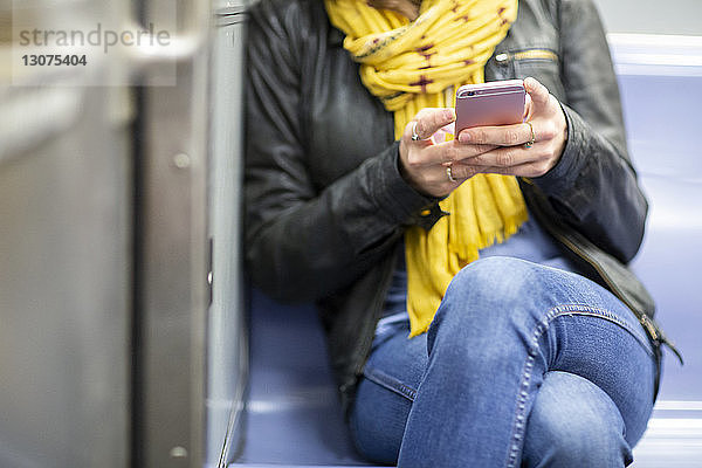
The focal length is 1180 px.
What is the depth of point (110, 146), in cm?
95.7
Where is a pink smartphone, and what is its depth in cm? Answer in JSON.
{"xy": [490, 104], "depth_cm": 111.8}
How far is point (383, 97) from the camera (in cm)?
133.2
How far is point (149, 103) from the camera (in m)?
0.940
